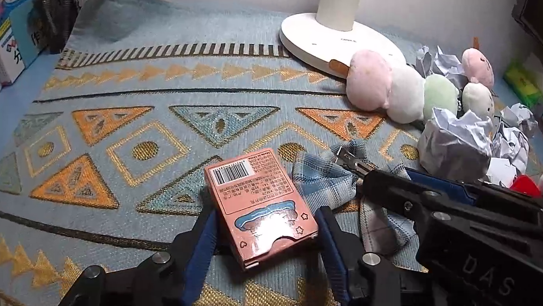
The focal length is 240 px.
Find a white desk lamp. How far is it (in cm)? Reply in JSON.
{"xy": [325, 35], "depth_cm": 24.9}
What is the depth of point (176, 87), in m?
0.193
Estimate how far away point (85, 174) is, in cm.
13.2
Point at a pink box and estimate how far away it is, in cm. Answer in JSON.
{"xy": [266, 216], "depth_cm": 10.8}
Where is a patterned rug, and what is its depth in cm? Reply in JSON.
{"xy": [149, 94], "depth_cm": 18.5}
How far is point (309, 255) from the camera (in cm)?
11.7
